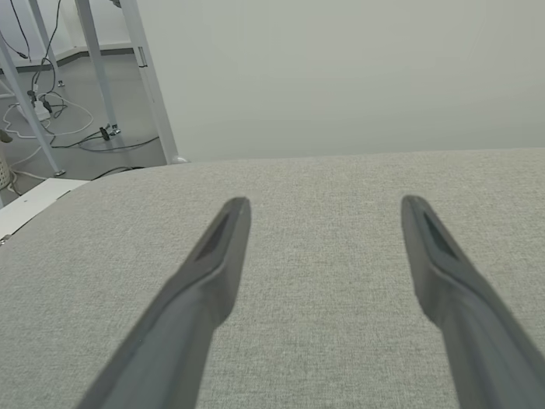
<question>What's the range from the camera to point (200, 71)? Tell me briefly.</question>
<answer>Close to 67.1 centimeters.</answer>
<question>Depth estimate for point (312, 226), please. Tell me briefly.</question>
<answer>It's 33.0 centimeters away.</answer>
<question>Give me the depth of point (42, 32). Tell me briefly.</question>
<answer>Point (42, 32) sits about 225.0 centimeters away.</answer>
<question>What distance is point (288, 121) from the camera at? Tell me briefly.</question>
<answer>Approximately 69.5 centimeters.</answer>
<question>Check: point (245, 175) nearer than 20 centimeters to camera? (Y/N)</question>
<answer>N</answer>
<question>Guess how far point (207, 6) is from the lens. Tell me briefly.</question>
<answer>60.2 centimeters or so.</answer>
